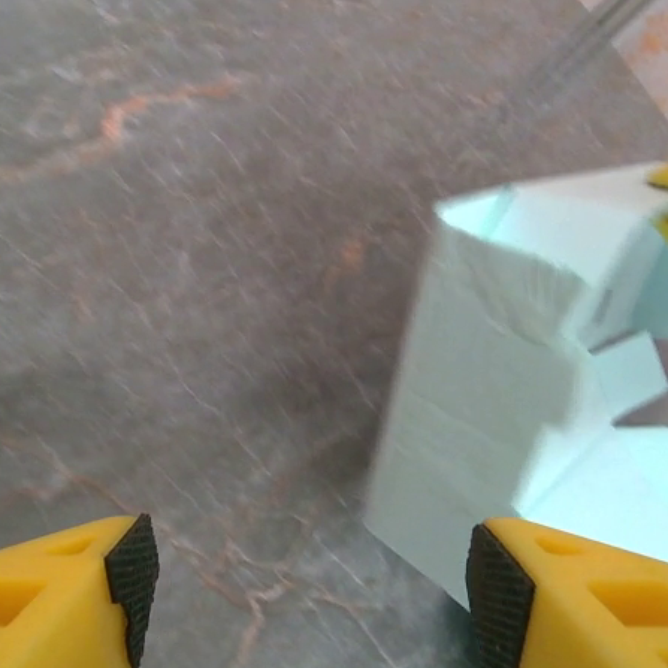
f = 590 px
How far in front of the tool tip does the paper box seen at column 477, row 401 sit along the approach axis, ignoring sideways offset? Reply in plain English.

I'd say 2.1 inches.

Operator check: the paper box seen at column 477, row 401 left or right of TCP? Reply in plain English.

Easy: right.

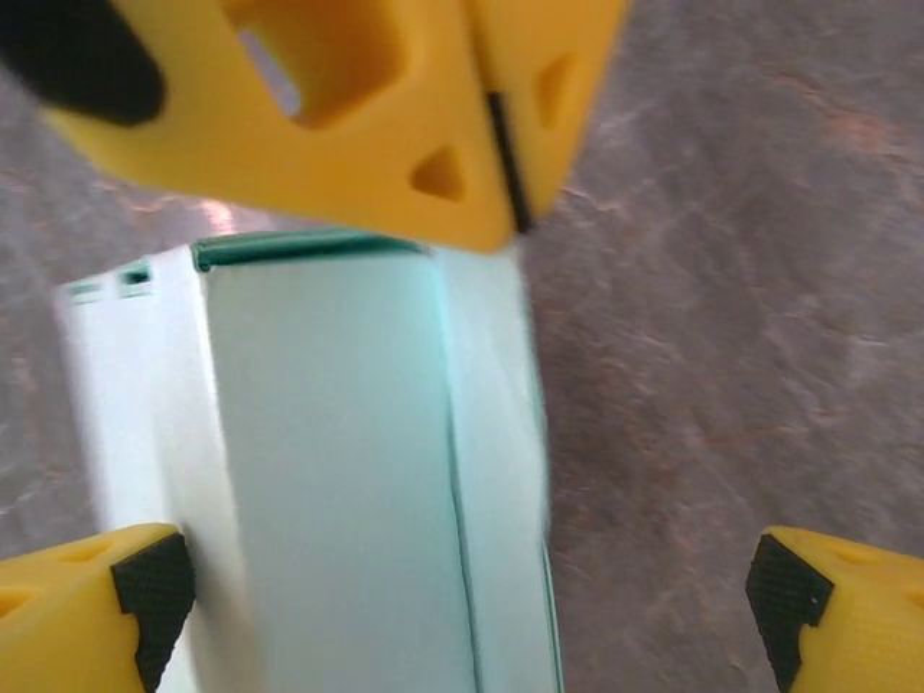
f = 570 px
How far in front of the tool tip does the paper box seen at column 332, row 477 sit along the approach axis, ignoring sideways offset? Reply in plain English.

I'd say 0.2 inches.

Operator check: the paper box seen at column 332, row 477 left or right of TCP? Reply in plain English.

Easy: left.

